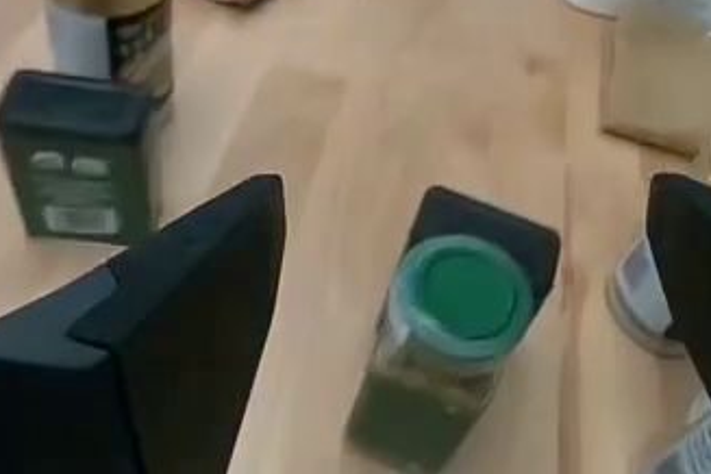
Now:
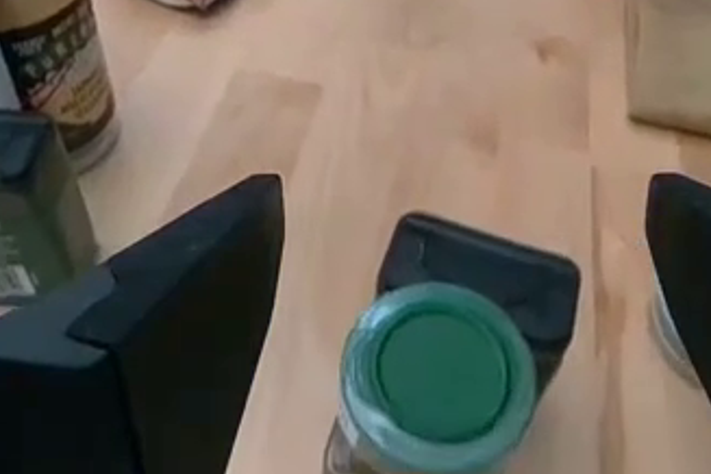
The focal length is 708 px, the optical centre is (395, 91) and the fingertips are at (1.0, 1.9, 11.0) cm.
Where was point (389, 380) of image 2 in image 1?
[430, 296]
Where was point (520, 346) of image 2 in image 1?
[523, 281]
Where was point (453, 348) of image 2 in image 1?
[476, 279]
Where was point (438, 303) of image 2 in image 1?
[466, 248]
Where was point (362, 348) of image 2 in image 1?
[412, 274]
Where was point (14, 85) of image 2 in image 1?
[109, 61]
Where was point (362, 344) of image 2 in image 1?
[412, 271]
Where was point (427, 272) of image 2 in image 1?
[454, 228]
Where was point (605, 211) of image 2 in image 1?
[576, 204]
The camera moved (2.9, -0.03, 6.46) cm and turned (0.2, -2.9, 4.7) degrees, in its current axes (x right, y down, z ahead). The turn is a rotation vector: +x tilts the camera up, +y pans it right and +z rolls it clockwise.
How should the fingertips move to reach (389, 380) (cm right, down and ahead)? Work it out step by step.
In image 1: (430, 296)
Lens distortion: small
With the camera's turn undone = (430, 296) rotated by (-0.2, 2.9, -4.7) degrees = (483, 295)
Disparity in x = 483 − 389 = 94 px
Pixels from centre = 483 − 395 = 88 px
Depth = (focal length × move right − pixels from centre × move ahead) ÷ disparity = (708 × 2.9 − 88 × 6.46) ÷ 94 = (2053.2 − 568.48) ÷ 94 = 1484.72 ÷ 94 = 15.8 cm
Right of the camera = (x − centre x) × depth ÷ focal length = (389 − 395) × 15.8 ÷ 708 = -0.1 cm
Down from the camera = (y − centre y) × depth ÷ focal length = (380 − 91) × 15.8 ÷ 708 = 6.4 cm
Offset = (right, down, depth) − fingertips = (-0.1, 6.4, 15.8) − (1.0, 1.9, 11.0) = (-1.1, 4.5, 4.8) cm
Between the fingers? no
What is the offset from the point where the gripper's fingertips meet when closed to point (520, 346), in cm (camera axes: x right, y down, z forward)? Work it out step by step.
In image 1: (523, 281)
Lens distortion: small
With the camera's turn undone = (523, 281) rotated by (-0.2, 2.9, -4.7) degrees = (576, 273)
Disparity in y = 273 − 346 = -73 px
Pixels from centre = 273 − 91 = 182 px
Depth = (focal length × move down − pixels from centre × move ahead) ÷ disparity = (708 × (-0.03) − 182 × 6.46) ÷ (-73) = (-21.24 − 1175.72) ÷ (-73) = -1196.96 ÷ (-73) = 16.4 cm
Right of the camera = (x − centre x) × depth ÷ focal length = (520 − 395) × 16.4 ÷ 708 = 2.9 cm
Down from the camera = (y − centre y) × depth ÷ focal length = (346 − 91) × 16.4 ÷ 708 = 5.9 cm
Offset = (right, down, depth) − fingertips = (2.9, 5.9, 16.4) − (1.0, 1.9, 11.0) = (1.9, 4.0, 5.4) cm
Between the fingers? no
